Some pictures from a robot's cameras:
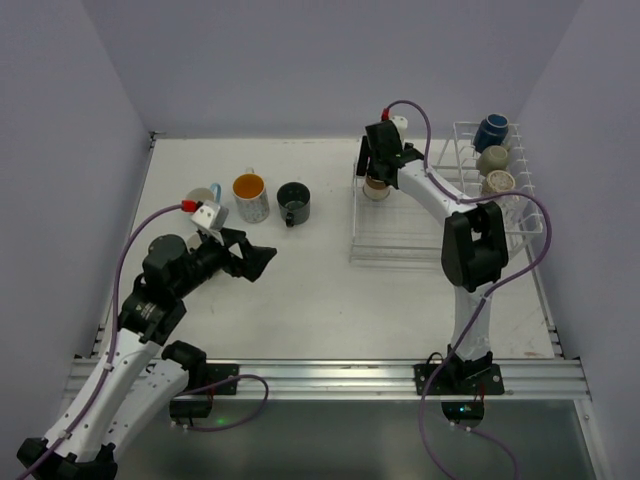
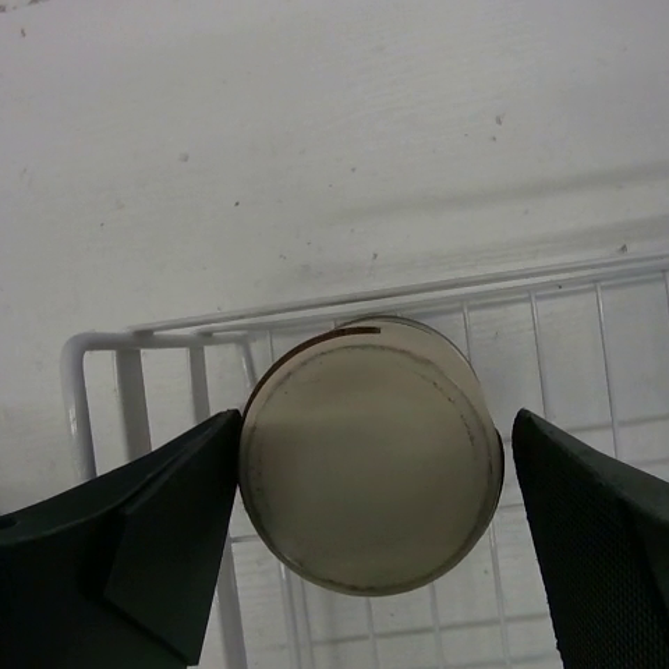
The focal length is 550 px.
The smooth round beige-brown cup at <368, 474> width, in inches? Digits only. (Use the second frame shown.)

2.5

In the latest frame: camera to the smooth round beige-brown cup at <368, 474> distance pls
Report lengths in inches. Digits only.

5.1

